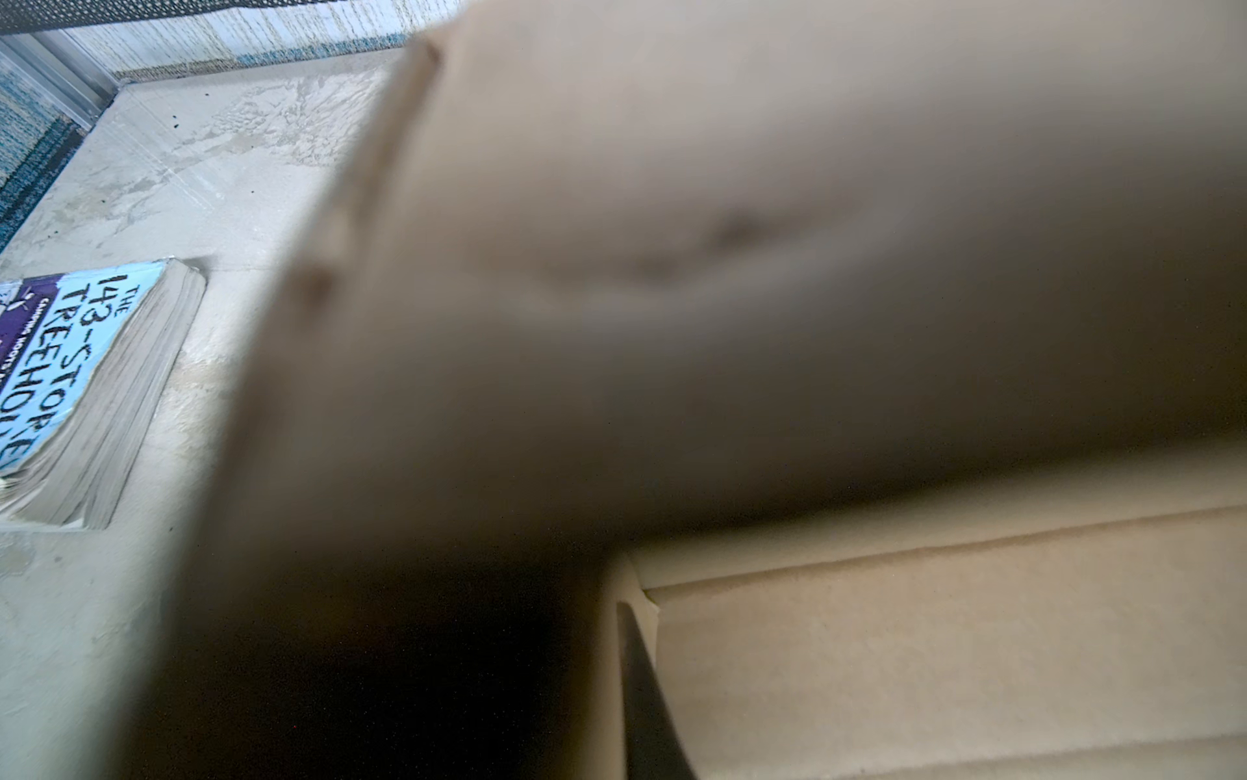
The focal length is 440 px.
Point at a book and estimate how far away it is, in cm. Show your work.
Pixel: (93, 329)
Edges: (102, 269), (102, 526)
Apparent span = 526 - 269 = 257 px
Real span ~ 13.3 cm
Depth = focal length * real span / apparent span = 440 * 13.3 / 257 = 22.8 cm
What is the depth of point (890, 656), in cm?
13.8
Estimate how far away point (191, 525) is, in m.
0.191
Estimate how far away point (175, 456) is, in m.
0.207
